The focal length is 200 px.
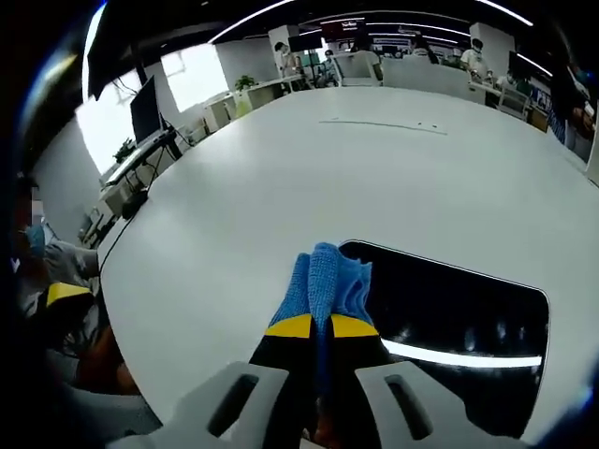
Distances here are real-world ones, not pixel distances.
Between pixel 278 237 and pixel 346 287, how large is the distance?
0.325 ft

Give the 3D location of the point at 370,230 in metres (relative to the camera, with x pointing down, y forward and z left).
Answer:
(0.002, 0.178, -0.054)

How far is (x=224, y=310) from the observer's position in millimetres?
150

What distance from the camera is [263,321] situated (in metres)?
0.138

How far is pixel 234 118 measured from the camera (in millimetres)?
3758

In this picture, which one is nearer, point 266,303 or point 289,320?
point 289,320

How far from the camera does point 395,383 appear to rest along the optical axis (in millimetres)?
50

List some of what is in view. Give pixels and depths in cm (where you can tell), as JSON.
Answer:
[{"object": "dark rectangular mirror", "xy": [449, 299]}, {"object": "thin flat strip", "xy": [384, 123], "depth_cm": 36.0}, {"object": "white table", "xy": [281, 178], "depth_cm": 27.4}, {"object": "folded blue cloth", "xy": [325, 281], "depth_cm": 11.5}]

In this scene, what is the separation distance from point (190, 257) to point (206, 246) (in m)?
0.025

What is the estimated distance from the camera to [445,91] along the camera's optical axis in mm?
607

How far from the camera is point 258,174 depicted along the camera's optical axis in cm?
29.8

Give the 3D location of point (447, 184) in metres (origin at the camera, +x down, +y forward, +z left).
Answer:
(-0.054, 0.200, -0.170)

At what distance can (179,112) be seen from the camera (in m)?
3.168

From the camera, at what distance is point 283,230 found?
0.658 ft

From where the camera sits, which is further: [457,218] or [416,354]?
[457,218]

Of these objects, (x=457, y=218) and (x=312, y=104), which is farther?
(x=312, y=104)

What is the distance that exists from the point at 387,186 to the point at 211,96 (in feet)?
17.292

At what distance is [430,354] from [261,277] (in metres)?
0.148
